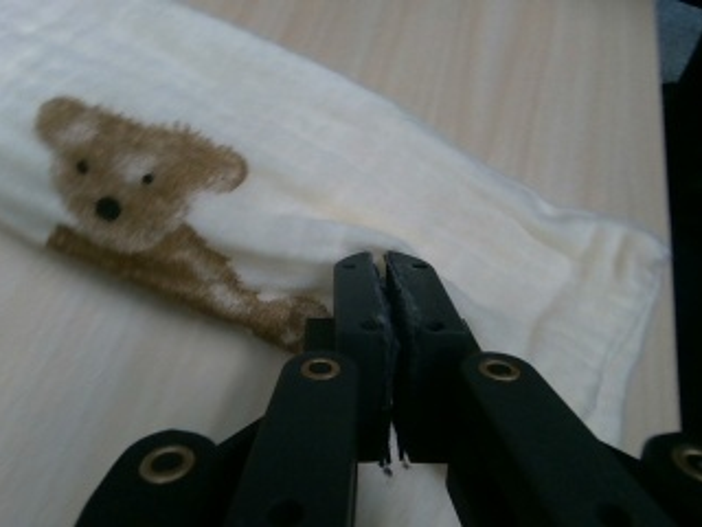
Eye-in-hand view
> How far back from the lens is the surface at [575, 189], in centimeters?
15.1 cm
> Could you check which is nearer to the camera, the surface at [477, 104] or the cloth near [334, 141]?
the cloth near [334, 141]
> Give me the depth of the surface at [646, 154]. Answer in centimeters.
16.3 cm
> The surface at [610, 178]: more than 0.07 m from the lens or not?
yes
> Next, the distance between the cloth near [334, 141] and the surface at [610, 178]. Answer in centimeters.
9.7 cm
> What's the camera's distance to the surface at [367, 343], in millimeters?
76 mm
